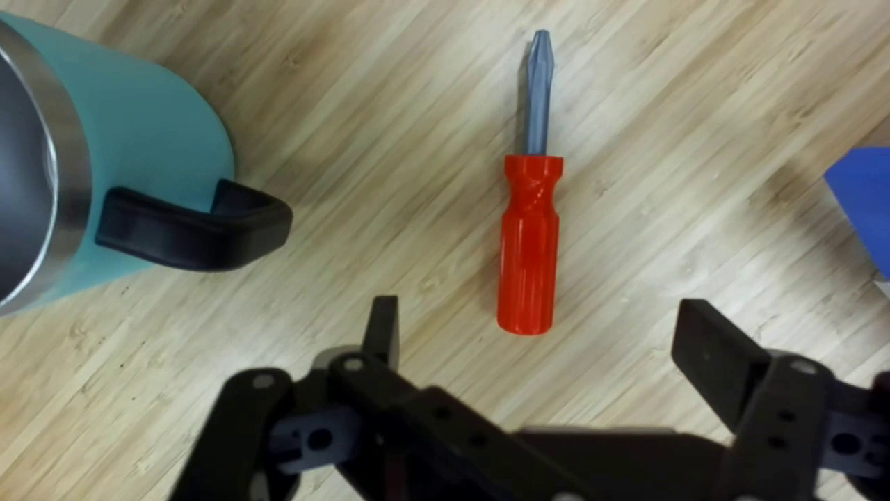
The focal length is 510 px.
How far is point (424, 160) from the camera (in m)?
0.232
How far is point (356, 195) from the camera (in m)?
0.236
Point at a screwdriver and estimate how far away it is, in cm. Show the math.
Pixel: (530, 244)
Endpoints: (524, 335), (541, 30)
Apparent size = sqrt((541 - 524)^2 + (335 - 30)^2) = 305 px
Physical size: about 13.0 cm
Distance = focal length * physical size / apparent size = 510 * 13.0 / 305 = 21.7 cm
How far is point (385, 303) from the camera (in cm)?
14.8
